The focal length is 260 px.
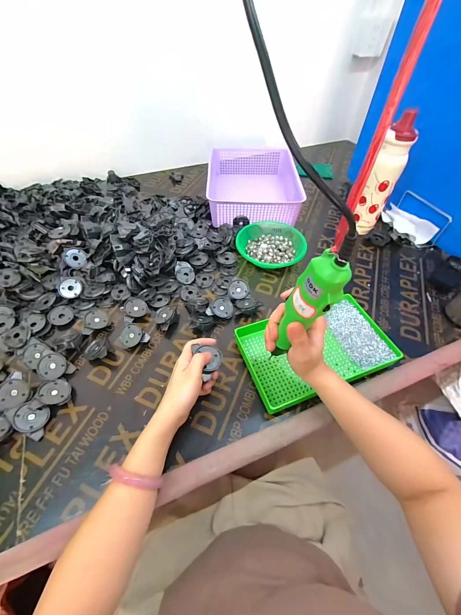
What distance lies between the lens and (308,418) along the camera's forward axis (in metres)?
0.390

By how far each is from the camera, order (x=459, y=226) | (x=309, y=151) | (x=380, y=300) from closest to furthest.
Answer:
(x=380, y=300) → (x=459, y=226) → (x=309, y=151)

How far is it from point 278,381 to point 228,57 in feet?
3.654

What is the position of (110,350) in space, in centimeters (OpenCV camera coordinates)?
(-21.6, 7.8, 46.1)

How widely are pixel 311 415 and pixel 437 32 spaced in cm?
88.0

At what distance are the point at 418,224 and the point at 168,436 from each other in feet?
2.488

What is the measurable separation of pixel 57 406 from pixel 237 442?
0.949 ft

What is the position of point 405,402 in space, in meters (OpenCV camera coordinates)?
(0.574, 0.311, 0.837)

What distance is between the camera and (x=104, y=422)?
1.278ft

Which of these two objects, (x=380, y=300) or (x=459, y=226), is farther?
(x=459, y=226)

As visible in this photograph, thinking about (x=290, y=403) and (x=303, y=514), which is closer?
(x=290, y=403)

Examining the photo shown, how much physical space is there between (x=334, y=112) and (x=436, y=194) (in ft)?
1.983

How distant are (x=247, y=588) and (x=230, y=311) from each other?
0.393 meters

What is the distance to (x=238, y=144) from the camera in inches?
41.96

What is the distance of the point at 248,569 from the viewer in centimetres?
34.7

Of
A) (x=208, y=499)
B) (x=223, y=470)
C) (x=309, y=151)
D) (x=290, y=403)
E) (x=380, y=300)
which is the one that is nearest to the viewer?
(x=223, y=470)

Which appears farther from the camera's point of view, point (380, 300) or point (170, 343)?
point (380, 300)

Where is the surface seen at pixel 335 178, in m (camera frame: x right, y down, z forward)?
(0.366, -0.449, 0.893)

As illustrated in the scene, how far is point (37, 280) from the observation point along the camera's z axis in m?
0.529

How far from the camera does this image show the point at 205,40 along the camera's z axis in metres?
0.864

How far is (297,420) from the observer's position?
38.8 centimetres

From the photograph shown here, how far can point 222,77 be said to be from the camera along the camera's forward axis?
0.943 m

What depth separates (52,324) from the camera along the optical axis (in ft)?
1.608
